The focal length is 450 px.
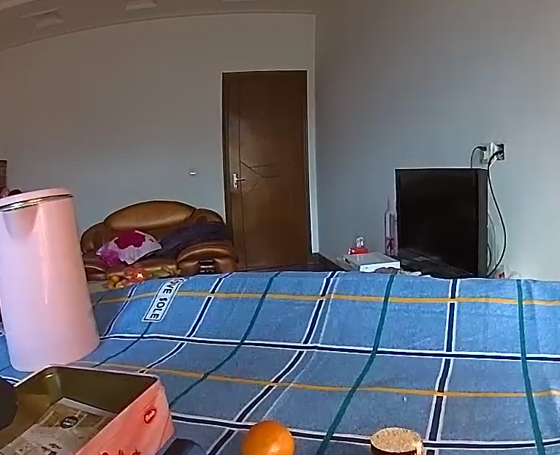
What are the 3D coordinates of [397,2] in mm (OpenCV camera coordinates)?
(644, -1467, 2562)

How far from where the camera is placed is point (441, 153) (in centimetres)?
216.2

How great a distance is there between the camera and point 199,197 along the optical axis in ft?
14.584

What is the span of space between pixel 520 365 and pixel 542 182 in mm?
1316

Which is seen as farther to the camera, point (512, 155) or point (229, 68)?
point (229, 68)

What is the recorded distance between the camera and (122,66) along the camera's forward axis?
4.202m

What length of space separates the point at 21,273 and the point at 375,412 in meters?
0.443

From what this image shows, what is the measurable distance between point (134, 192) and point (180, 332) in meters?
4.012

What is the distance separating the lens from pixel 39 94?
405.1 cm

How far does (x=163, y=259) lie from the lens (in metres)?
3.525

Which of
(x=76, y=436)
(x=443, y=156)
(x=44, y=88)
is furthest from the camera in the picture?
(x=44, y=88)

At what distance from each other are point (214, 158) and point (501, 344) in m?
4.234

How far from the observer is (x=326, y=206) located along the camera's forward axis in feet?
14.196

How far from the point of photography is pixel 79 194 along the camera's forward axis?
420.1cm

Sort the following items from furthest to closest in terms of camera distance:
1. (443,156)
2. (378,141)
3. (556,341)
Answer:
(378,141)
(443,156)
(556,341)

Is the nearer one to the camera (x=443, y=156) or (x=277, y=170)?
(x=443, y=156)

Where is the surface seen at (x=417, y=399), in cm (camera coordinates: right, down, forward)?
(11.3, 14.4, 34.6)

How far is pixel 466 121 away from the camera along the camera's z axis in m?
1.916

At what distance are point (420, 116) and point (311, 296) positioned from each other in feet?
6.820

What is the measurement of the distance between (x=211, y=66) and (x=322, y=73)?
1.123 meters

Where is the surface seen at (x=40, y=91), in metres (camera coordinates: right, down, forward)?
(-2.539, -1.487, 4.053)

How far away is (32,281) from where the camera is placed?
496 millimetres

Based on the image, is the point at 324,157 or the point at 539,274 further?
the point at 324,157
